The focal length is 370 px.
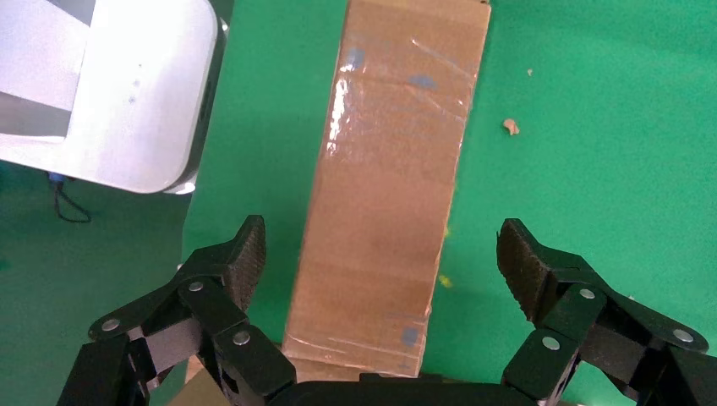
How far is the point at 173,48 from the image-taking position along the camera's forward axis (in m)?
0.768

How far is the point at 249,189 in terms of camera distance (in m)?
0.389

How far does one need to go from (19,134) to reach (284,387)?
98.2 cm

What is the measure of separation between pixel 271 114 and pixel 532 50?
27.2 cm

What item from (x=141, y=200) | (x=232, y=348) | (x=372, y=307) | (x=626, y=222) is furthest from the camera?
(x=141, y=200)

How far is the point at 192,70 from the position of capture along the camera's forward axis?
76.7 cm

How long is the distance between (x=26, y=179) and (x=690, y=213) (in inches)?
65.52

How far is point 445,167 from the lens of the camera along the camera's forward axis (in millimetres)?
139

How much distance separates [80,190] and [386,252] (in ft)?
4.615

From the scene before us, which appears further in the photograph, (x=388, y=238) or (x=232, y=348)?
(x=388, y=238)

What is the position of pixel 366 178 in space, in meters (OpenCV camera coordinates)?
(0.002, -0.011, 0.141)

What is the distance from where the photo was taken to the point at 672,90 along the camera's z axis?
0.357 metres

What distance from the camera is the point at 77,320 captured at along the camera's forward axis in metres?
1.214

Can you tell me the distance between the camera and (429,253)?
0.455 feet

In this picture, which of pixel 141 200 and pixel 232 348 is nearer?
pixel 232 348

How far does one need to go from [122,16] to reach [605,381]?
1028 millimetres

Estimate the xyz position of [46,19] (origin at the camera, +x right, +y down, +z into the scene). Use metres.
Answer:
(-0.625, -0.373, 0.726)

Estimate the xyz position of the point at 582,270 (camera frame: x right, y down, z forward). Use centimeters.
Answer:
(6.8, 1.9, 11.2)

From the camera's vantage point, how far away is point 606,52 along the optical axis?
36.1 cm

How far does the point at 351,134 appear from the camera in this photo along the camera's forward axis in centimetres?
14.1

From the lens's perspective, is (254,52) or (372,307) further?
(254,52)

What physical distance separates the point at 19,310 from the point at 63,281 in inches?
7.46

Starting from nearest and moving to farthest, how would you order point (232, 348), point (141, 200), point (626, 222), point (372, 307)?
point (232, 348)
point (372, 307)
point (626, 222)
point (141, 200)
